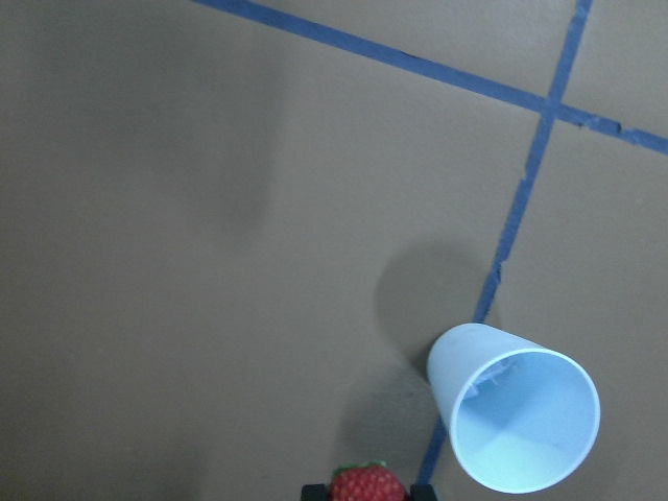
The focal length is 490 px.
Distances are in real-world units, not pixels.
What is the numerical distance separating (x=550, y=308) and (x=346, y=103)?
0.620ft

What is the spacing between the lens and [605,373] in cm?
33.3

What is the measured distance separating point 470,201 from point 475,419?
0.449 ft

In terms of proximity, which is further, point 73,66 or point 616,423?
point 616,423

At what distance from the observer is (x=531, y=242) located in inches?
12.43

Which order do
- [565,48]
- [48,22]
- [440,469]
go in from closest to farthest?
[48,22] → [565,48] → [440,469]

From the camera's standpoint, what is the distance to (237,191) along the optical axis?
0.973 ft

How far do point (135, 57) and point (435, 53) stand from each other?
0.584 ft

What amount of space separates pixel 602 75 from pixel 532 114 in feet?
0.167

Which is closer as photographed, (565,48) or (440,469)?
(565,48)

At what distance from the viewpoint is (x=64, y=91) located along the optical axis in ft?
0.924

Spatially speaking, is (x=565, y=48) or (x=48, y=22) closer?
(x=48, y=22)

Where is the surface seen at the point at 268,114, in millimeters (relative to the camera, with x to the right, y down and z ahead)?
(-40, -84, 292)

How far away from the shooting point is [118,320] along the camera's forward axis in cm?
30.2

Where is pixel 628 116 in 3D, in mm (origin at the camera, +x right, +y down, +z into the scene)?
(188, -88, 309)

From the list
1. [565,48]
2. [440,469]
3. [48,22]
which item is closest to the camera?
[48,22]

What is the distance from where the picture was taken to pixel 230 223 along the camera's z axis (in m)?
0.299

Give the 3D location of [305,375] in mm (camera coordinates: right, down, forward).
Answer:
(-19, 79, 316)

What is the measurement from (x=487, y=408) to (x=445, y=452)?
4.7cm

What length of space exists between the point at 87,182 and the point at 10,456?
18.3 cm

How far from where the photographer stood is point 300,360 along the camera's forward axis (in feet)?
1.031

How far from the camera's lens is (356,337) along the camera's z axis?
31.5 centimetres

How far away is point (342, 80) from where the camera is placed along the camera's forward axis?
0.293 metres
